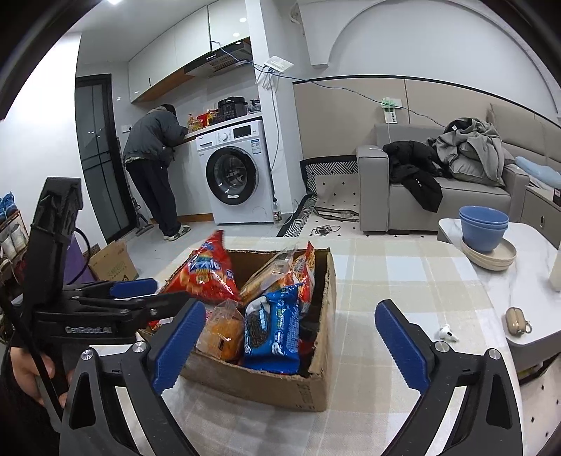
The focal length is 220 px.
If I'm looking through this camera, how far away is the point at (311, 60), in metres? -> 2.080 m.
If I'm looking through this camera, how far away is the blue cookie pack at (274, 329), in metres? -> 0.161 m.
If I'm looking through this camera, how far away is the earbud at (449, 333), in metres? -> 0.222 m.
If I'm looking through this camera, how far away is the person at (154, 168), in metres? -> 1.750 m.
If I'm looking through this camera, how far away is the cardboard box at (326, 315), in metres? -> 0.185 m.
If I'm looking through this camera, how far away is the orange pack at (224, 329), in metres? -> 0.172 m.
